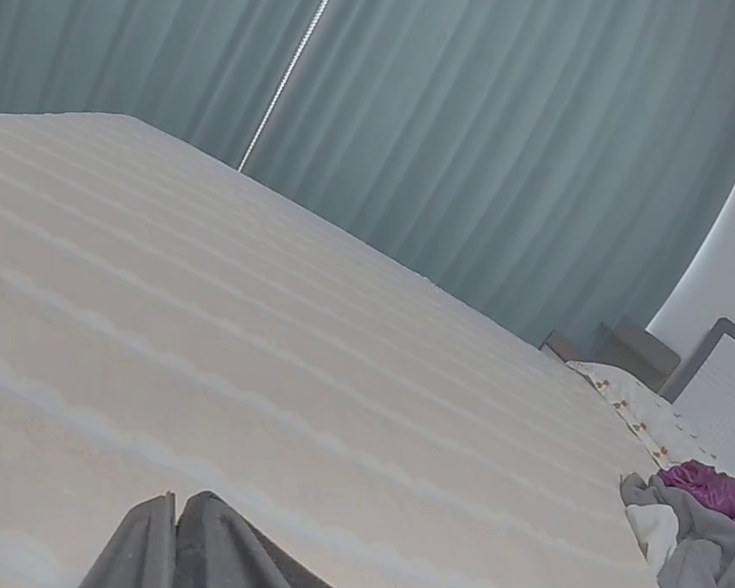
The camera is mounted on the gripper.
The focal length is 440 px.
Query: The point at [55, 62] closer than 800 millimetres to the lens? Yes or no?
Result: no
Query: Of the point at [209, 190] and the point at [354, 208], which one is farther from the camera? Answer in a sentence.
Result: The point at [354, 208] is deeper.
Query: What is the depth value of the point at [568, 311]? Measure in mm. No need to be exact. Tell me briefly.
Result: Looks like 1780 millimetres.
